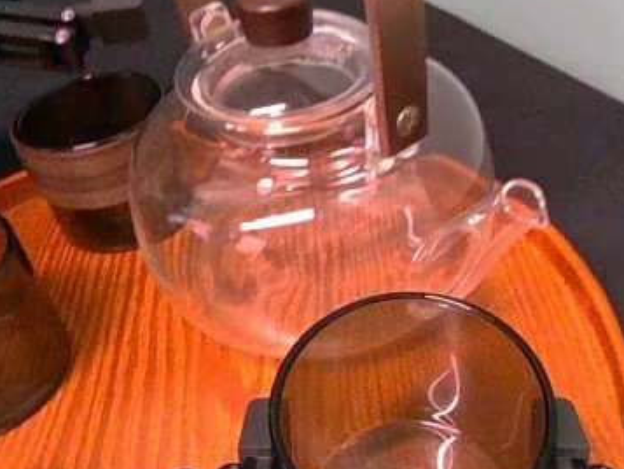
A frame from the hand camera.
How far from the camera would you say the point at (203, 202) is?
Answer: 25 cm
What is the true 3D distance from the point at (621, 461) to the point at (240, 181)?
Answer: 16 cm
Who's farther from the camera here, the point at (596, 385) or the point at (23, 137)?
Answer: the point at (23, 137)
